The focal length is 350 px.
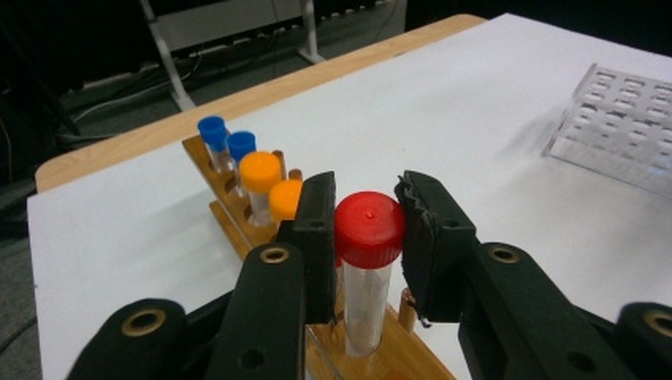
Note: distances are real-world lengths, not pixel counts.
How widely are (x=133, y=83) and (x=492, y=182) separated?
6.719ft

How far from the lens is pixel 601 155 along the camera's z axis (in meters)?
0.327

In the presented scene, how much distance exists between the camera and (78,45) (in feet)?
5.648

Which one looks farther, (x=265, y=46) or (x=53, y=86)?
(x=265, y=46)

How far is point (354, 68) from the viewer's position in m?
0.565

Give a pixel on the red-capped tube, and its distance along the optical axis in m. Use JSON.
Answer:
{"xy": [366, 262], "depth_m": 0.090}

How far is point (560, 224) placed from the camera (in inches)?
11.71

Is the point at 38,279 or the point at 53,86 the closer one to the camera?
the point at 38,279

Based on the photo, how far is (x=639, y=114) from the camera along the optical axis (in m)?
0.290

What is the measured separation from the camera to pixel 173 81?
1.594 m

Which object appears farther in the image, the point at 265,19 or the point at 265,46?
the point at 265,46

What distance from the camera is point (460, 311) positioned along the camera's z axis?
7.7 cm

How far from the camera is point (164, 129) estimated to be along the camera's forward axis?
0.466 meters

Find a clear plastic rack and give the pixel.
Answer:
(626,127)

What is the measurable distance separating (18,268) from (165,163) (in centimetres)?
107.0

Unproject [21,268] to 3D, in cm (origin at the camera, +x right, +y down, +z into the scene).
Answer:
(-96.8, 23.9, 105.2)

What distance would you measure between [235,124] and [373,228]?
0.381 metres

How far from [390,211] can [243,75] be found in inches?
77.44

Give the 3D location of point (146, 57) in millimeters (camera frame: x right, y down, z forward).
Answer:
(-1069, -751, 1930)
